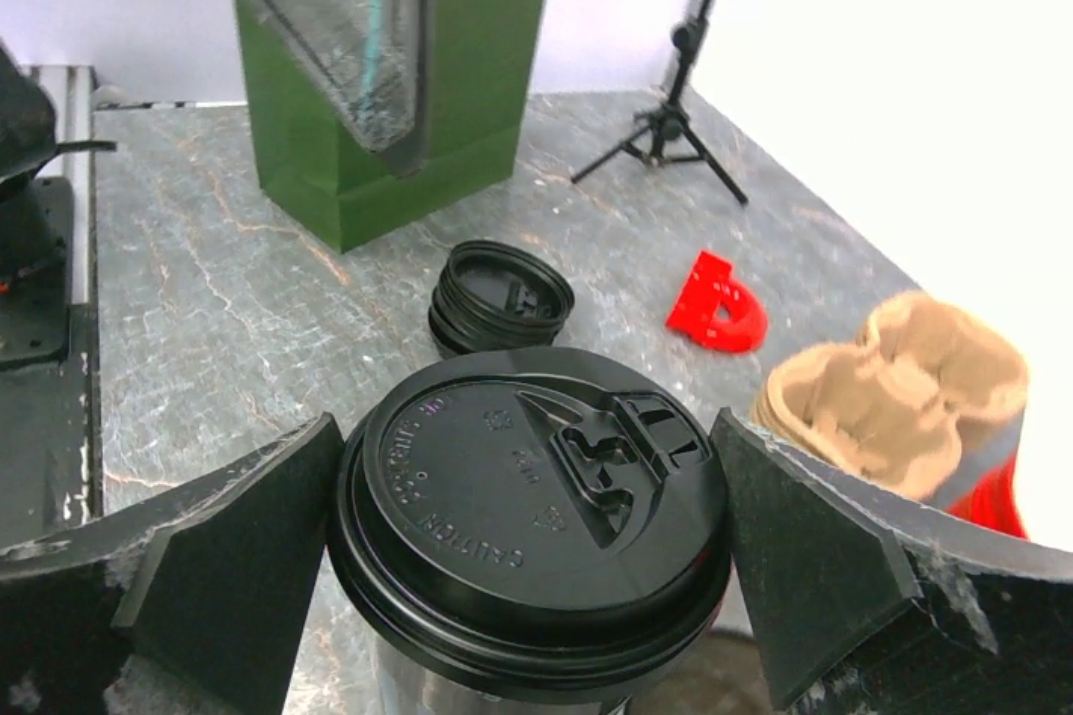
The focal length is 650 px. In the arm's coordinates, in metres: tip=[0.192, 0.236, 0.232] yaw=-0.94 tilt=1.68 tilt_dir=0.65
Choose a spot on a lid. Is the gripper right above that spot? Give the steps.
Lid: at (533, 560)
Where the gripper would land: (525, 428)
Error right in the picture ≈ 0.001 m
Error up in the picture ≈ -0.036 m
Picture right, in the arm's axes = (cos(yaw), sin(yaw)) = (cos(-0.94), sin(-0.94)) = (0.590, -0.808)
Picture up, in the arm's axes = (-sin(yaw), cos(yaw)) = (0.808, 0.590)
Move = error right * picture right + error up * picture up = 0.001 * (0.590, -0.808) + (-0.036) * (0.808, 0.590) = (-0.028, -0.022) m
Goal = tip + move = (0.192, 0.236) + (-0.028, -0.022) = (0.164, 0.214) m
Length of the move = sqrt((-0.028)^2 + (-0.022)^2) = 0.036 m
Lined up (within 0.02 m)? 0.036 >= 0.02, so no
